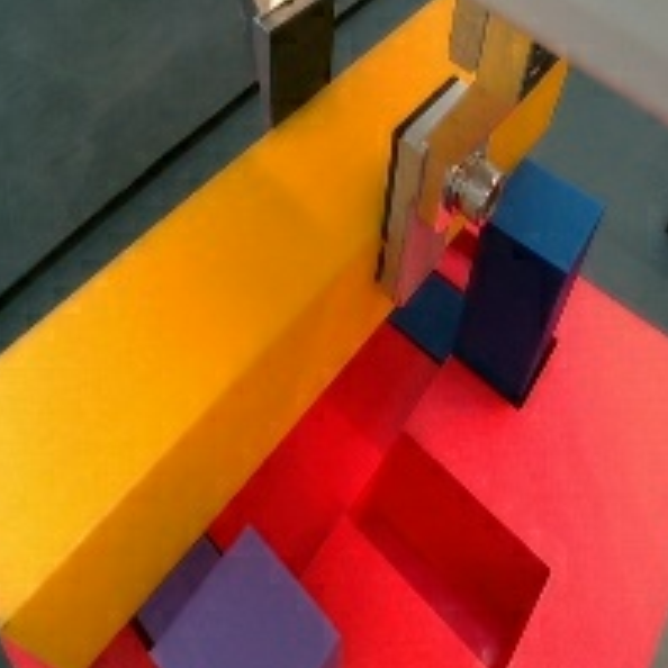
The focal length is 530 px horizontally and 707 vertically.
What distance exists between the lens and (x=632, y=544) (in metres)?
0.18

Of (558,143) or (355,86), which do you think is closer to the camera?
(355,86)

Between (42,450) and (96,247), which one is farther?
(96,247)

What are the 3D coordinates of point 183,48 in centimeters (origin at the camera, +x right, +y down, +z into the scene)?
(-10.3, -14.7, 35.5)

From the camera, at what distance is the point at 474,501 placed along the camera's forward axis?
19.0 cm

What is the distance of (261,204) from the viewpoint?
0.409 feet

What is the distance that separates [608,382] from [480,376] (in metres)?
0.05

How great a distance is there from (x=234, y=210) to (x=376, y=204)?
34 mm

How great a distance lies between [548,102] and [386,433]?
10.8 cm

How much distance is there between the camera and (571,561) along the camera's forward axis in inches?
7.05

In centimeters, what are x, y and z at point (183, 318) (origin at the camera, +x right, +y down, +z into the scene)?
(-3.1, -0.2, 10.9)

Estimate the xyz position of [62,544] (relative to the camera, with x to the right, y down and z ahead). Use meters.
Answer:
(-0.046, 0.027, 0.087)

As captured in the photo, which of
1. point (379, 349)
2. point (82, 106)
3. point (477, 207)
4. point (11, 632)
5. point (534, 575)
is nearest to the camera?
point (11, 632)

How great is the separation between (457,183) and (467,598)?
0.16 meters

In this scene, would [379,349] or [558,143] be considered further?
[558,143]

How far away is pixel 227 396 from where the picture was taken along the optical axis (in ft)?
0.34

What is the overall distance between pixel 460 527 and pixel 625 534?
5.5 centimetres

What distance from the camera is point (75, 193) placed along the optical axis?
316 millimetres

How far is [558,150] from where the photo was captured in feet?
1.19

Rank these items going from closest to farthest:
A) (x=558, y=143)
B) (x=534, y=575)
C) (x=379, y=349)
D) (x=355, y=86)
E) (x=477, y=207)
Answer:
(x=477, y=207) < (x=355, y=86) < (x=534, y=575) < (x=379, y=349) < (x=558, y=143)

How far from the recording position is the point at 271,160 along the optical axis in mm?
131

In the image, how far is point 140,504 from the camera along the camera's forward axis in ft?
0.32

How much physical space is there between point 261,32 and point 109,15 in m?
0.26
